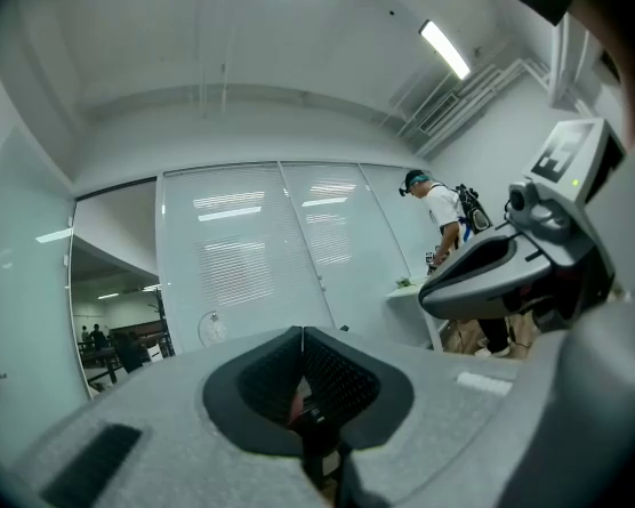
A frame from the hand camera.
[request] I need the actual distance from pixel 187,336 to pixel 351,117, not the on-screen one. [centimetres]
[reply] I'd say 338.9cm.
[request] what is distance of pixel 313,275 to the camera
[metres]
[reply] About 1.336m from the camera.
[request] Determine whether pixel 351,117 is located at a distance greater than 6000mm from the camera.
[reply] No.
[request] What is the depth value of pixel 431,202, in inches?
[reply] Approximately 47.5in.
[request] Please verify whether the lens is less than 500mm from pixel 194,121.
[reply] No.
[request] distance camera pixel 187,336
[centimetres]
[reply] 87.4cm from the camera.
